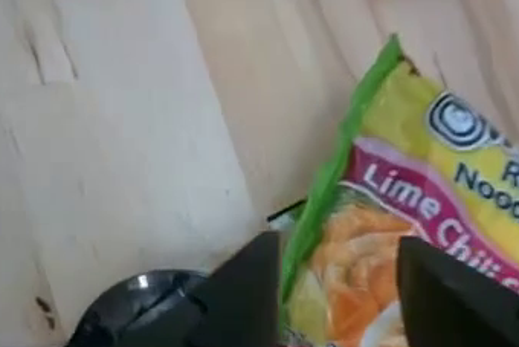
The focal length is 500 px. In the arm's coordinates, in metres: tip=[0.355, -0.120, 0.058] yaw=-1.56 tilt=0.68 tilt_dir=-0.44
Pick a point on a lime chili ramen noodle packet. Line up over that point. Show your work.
Lime chili ramen noodle packet: at (428, 176)
Going straight down, the gripper lands at: (253, 268)
Offset right in the picture ≈ 0.050 m
Offset up in the picture ≈ 0.029 m
Picture right, in the arm's axes = (cos(yaw), sin(yaw)) = (cos(-1.56), sin(-1.56)) = (0.011, -1.000)
Picture up, in the arm's axes = (-sin(yaw), cos(yaw)) = (1.000, 0.011)
Move = offset right × picture right + offset up × picture up = 0.050 × (0.011, -1.000) + 0.029 × (1.000, 0.011) = (0.030, -0.050) m
New position = tip + move = (0.355, -0.120) + (0.030, -0.050) = (0.385, -0.170) m
Distance to move = √(0.030² + (-0.050)²) = 0.058 m
Lined up before the move (within 0.02 m)? 0.058 ≥ 0.02, so no
